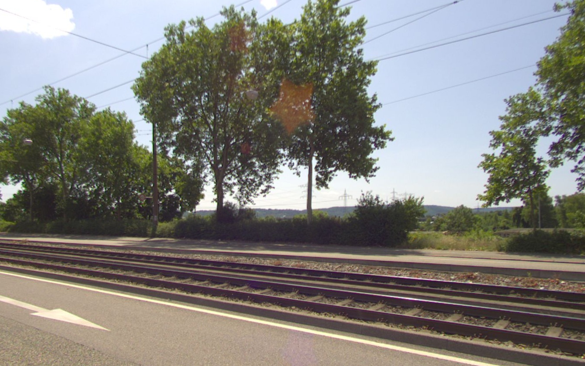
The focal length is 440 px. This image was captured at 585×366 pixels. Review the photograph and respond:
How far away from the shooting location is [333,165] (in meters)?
32.5

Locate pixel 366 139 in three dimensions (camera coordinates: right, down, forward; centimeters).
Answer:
(500, -286, 3106)

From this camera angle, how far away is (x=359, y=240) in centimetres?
2775

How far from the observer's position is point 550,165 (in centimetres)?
2425

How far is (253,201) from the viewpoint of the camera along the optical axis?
38095 mm

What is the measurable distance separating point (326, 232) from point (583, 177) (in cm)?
1362

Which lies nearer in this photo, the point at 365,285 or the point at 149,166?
the point at 365,285

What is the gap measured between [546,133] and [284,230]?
16069 mm

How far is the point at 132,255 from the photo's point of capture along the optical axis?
58.8 ft

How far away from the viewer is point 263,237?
31.5 m

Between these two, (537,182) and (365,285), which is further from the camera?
(537,182)

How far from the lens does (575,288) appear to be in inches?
399

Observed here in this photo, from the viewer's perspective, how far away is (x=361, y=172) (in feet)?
102

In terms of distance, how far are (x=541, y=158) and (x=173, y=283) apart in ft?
65.7

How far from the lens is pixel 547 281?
10.7 m

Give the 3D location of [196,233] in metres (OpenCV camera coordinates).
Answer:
(-7.94, 4.00, 35.35)

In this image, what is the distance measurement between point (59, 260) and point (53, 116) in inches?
1455

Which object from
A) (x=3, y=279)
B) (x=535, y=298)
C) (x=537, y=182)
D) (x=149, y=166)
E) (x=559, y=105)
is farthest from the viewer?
(x=149, y=166)

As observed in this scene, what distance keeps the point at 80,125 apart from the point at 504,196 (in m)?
38.1

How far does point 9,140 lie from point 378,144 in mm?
47407

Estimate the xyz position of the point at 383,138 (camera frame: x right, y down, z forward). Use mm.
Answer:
(5879, -2794, 29819)

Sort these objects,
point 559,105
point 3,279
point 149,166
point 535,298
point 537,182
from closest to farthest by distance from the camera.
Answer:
point 535,298 → point 3,279 → point 537,182 → point 559,105 → point 149,166

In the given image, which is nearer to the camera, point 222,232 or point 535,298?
point 535,298
